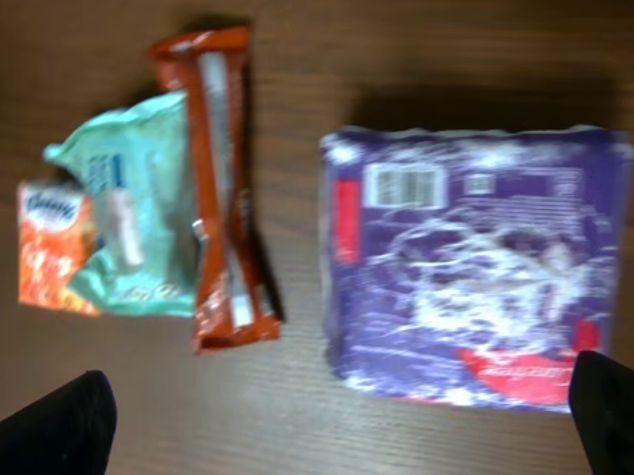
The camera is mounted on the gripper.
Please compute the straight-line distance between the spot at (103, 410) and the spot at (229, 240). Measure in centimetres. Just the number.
15.1

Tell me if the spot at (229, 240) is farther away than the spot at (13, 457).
yes

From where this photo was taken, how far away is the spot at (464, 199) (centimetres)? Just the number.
18.4

